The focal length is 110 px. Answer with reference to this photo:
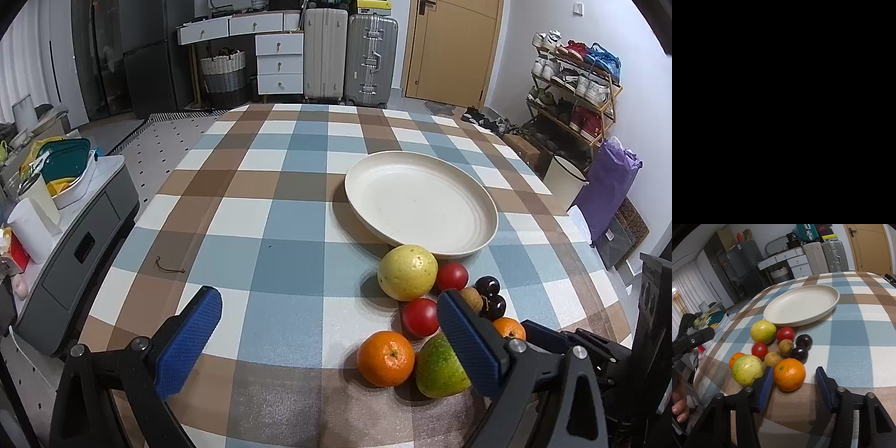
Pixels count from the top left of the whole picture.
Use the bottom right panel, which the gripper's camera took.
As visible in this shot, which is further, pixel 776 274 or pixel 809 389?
pixel 776 274

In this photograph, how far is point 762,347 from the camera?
0.647 feet

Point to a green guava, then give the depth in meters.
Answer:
(747, 369), 0.142 meters

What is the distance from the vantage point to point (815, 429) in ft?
0.28

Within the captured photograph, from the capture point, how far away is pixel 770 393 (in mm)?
148

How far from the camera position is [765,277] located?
2282mm

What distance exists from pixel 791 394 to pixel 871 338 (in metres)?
0.17

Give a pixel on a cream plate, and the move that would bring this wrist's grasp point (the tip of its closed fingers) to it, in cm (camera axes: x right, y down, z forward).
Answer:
(801, 305), offset (3.6, -13.7, 17.5)

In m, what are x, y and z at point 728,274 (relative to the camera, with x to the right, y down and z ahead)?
(-1.708, -1.855, 2.455)

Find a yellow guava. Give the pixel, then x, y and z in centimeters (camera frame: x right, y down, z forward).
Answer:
[763,331], at (-4.1, -0.9, 20.8)

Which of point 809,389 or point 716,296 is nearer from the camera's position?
point 809,389

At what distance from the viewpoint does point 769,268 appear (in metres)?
2.12

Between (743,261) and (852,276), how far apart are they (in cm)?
249.7

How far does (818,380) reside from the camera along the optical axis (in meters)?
0.10

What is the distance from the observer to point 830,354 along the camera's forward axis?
15.6 cm

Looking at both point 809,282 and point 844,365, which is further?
point 809,282

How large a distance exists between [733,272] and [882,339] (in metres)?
3.34

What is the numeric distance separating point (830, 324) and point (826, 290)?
0.485 feet

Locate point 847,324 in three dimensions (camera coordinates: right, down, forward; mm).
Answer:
(126, -24, 184)

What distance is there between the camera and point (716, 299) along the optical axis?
3.26 meters
